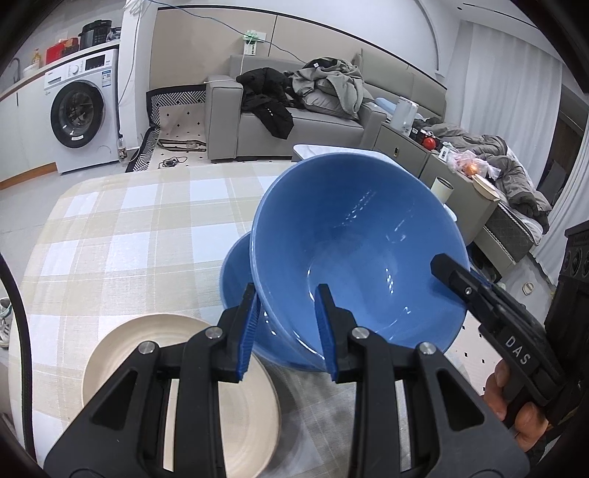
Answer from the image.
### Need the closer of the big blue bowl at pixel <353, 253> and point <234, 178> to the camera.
big blue bowl at pixel <353, 253>

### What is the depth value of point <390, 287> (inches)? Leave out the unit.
8.6

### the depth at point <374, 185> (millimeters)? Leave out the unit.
226

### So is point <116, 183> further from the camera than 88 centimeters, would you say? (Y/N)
N

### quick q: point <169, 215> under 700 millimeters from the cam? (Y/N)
Y

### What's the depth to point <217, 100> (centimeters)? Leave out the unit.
144.1

